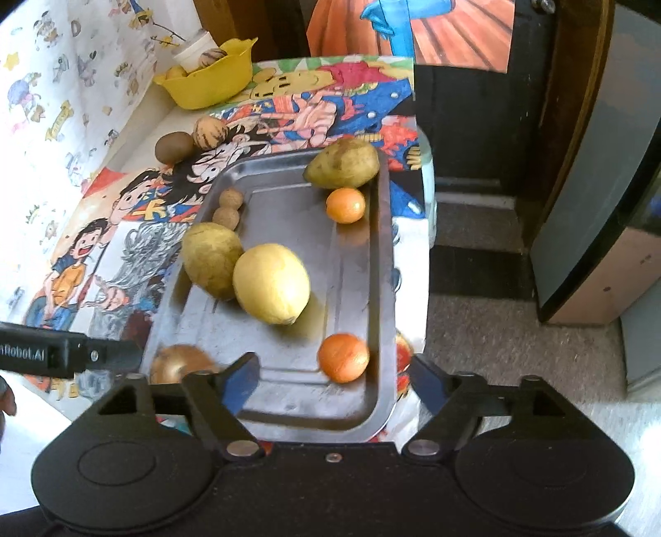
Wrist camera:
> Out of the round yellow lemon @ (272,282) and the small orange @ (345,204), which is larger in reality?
The round yellow lemon.
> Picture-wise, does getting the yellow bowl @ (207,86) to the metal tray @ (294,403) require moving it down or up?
Down.
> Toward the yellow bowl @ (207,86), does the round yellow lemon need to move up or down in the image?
Up.
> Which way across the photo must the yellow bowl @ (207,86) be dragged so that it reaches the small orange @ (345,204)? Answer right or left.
Right.
